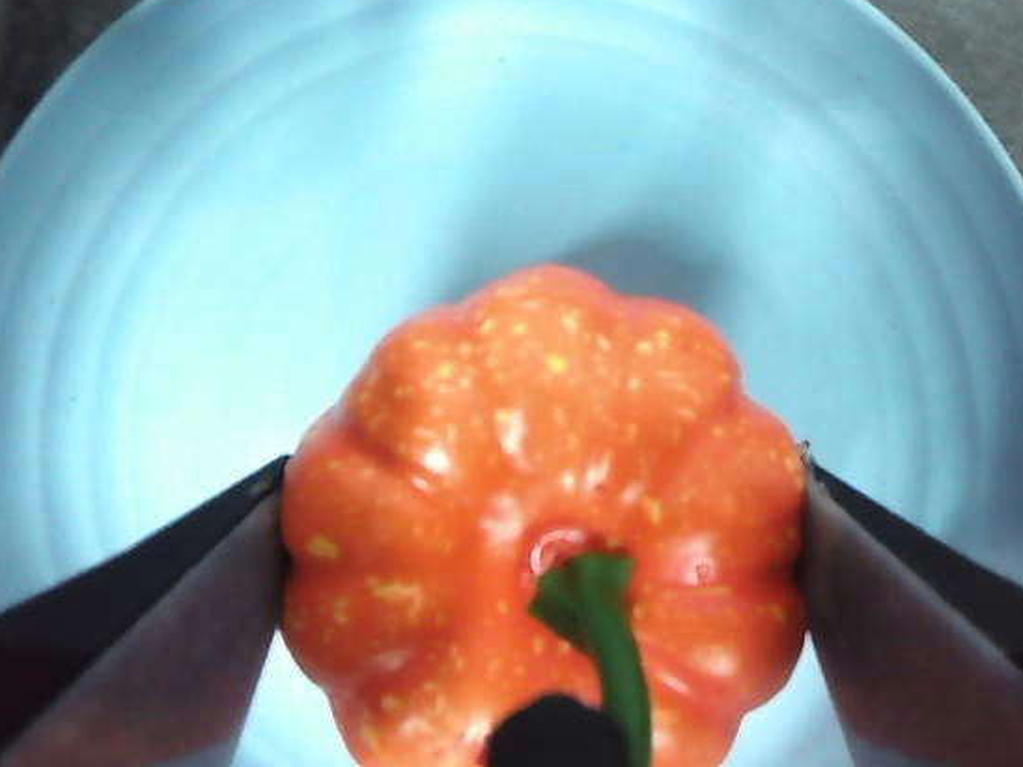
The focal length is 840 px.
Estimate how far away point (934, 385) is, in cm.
16.1
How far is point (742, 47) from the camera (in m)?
0.15
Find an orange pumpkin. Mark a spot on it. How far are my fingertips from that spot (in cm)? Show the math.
Where the fingertips would meet: at (542, 478), depth ~ 13.4 cm
Orange pumpkin: at (547, 506), depth ~ 10.6 cm
Forward = object depth - fingertip depth = 10.6 - 13.4 = -2.8 cm
Right of the fingertips ~ 0.1 cm
Down from the fingertips ~ -0.2 cm
Total distance = sqrt(forward**2 + right**2 + down**2) = sqrt((-2.8)**2 + 0.1**2 + (-0.2)**2) = 2.8 cm
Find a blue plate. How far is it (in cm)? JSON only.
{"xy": [211, 152], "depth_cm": 16.3}
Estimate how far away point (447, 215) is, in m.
0.17
